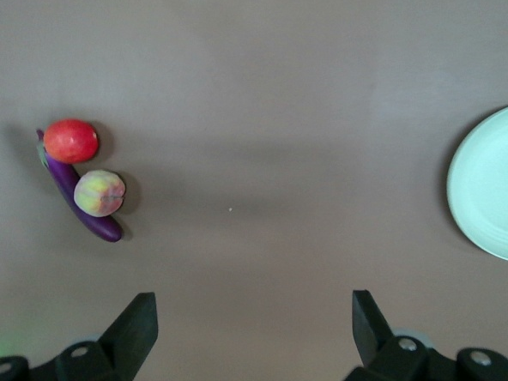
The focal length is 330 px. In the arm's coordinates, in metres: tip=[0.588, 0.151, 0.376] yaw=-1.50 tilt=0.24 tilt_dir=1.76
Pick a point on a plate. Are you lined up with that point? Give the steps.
Plate: pixel (498, 174)
Spot straight below the gripper: (322, 180)
Offset right in the picture ≈ 0.248 m
Offset up in the picture ≈ 0.014 m
Picture right, in the arm's axes = (cos(yaw), sin(yaw)) = (cos(-1.50), sin(-1.50)) = (0.071, -0.997)
Picture up, in the arm's axes = (-sin(yaw), cos(yaw)) = (0.997, 0.071)
Move = offset right * picture right + offset up * picture up = 0.248 * (0.071, -0.997) + 0.014 * (0.997, 0.071) = (0.032, -0.246) m
New position = tip + move = (0.588, 0.151) + (0.032, -0.246) = (0.620, -0.095) m
Distance to move = sqrt(0.032^2 + (-0.246)^2) = 0.248 m
Lined up (within 0.02 m)? 0.248 >= 0.02, so no
